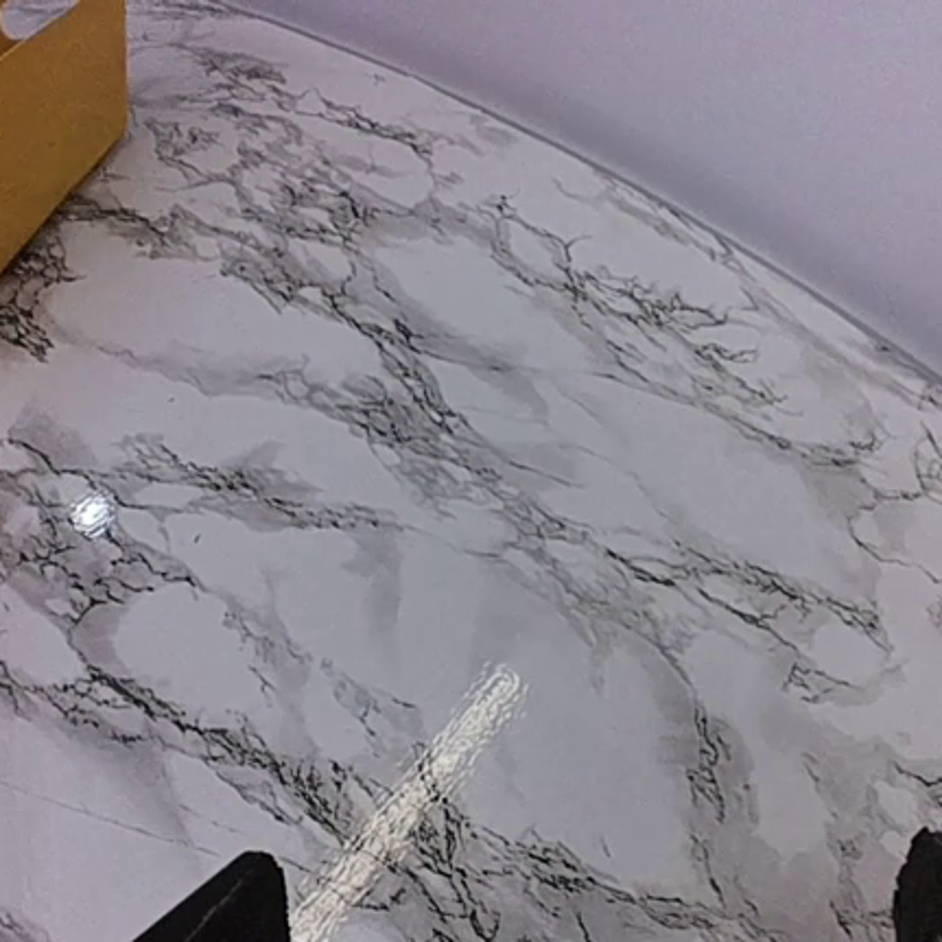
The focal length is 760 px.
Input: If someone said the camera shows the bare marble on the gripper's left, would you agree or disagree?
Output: Agree
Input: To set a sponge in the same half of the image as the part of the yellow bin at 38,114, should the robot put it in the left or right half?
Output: Left
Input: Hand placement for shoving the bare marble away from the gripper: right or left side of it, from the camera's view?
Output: Right
